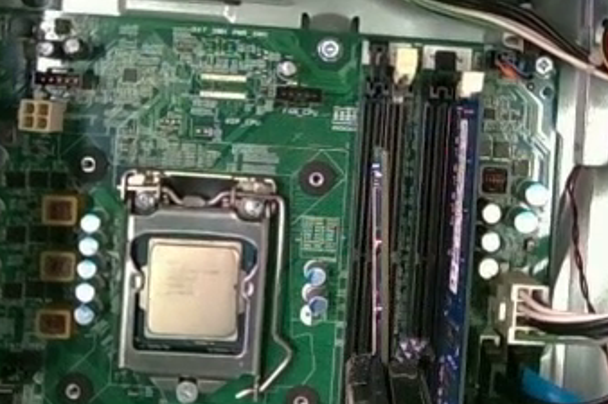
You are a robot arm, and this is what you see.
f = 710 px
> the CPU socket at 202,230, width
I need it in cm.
4.5 cm wide.
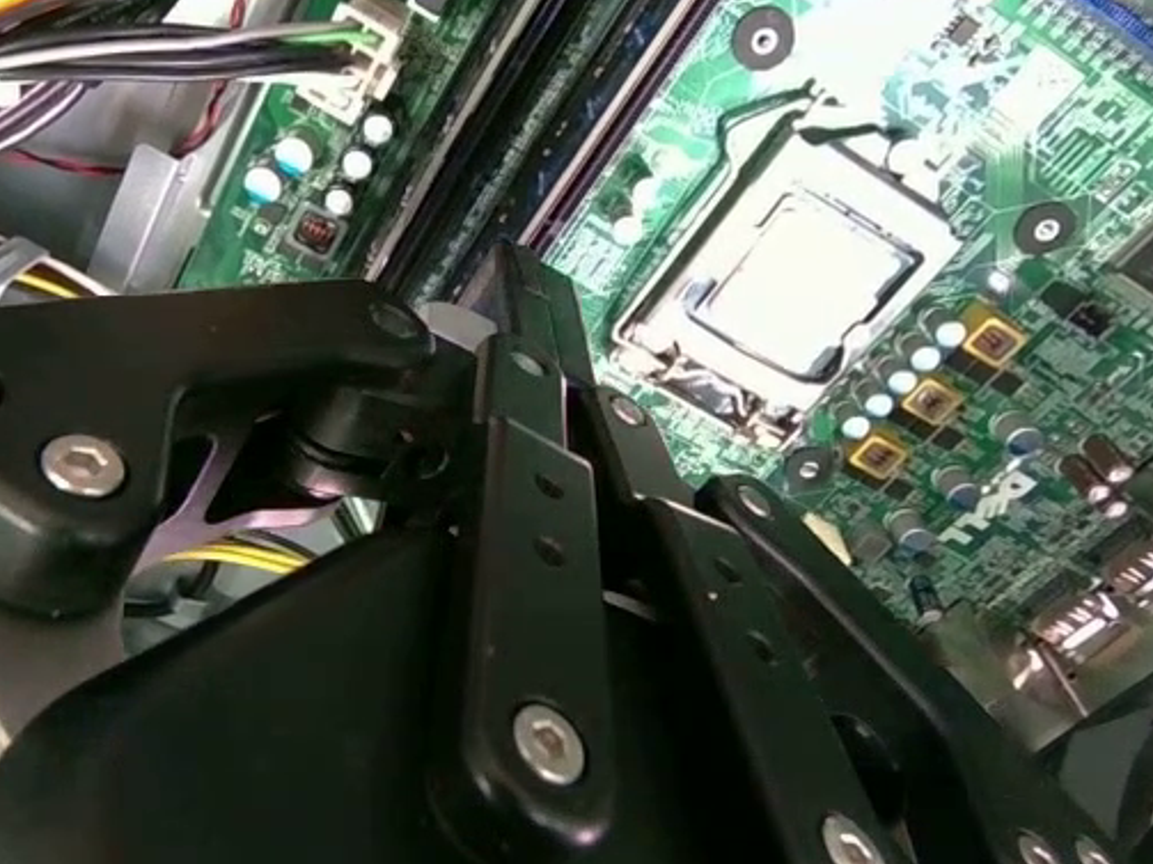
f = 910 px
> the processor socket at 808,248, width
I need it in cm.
5.0 cm wide.
